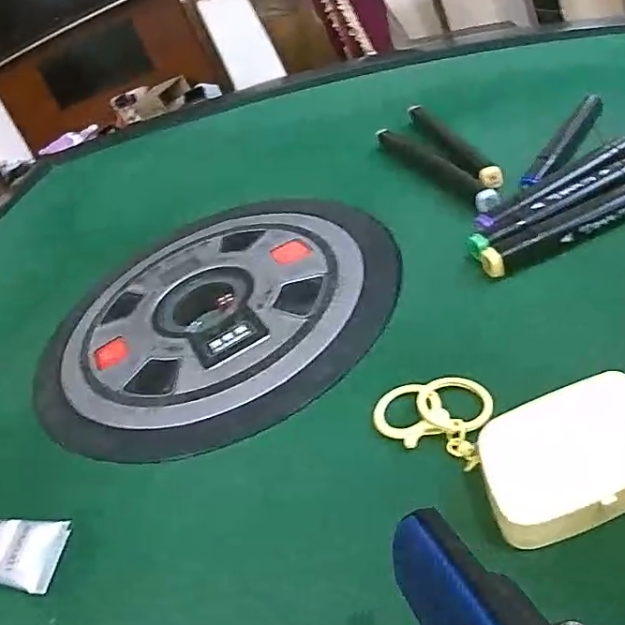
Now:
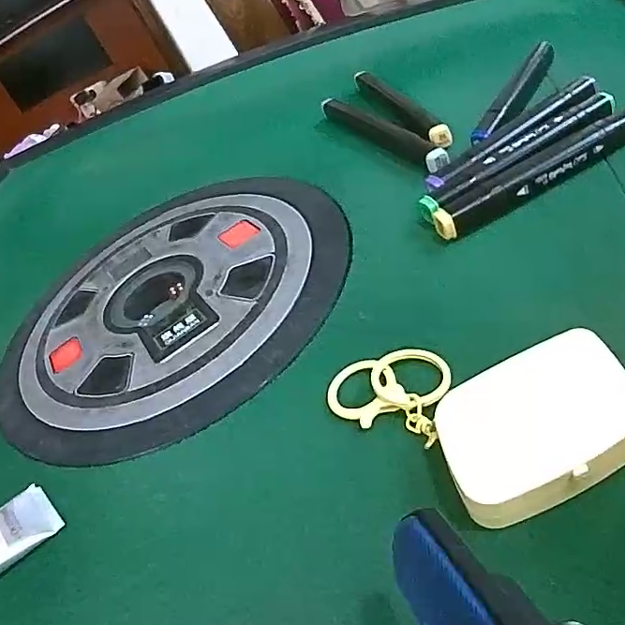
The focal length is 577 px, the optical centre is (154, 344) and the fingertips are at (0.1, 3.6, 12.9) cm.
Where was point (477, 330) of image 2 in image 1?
[519, 365]
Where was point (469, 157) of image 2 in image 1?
[519, 201]
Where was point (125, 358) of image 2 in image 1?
[172, 362]
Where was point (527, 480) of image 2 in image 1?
[559, 506]
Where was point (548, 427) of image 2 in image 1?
[581, 459]
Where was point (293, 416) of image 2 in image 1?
[339, 431]
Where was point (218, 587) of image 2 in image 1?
[255, 592]
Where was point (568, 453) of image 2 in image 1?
[595, 485]
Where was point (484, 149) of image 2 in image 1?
[533, 194]
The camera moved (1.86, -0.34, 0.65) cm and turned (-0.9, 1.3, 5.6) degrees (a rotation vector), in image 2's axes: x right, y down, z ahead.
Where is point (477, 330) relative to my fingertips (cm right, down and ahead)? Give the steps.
In image 1: (519, 365)
Lens distortion: too large to triangulate
Estimated depth ≈ 19.7 cm
Right of the camera ≈ 12.4 cm
Down from the camera ≈ -0.5 cm
Offset = (right, down, depth) − fingertips = (12.4, -0.5, 19.7) − (0.1, 3.6, 12.9) = (12.3, -4.1, 6.8) cm
If I closed now, would that point be between the fingertips? no
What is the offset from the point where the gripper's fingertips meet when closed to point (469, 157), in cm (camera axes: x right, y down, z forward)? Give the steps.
In image 1: (519, 201)
Lens distortion: too large to triangulate
Estimated depth ≈ 25.2 cm
Right of the camera ≈ 16.1 cm
Down from the camera ≈ -9.5 cm
Offset = (right, down, depth) − fingertips = (16.1, -9.5, 25.2) − (0.1, 3.6, 12.9) = (16.0, -13.1, 12.3) cm
If I closed now, would that point be between the fingertips? no
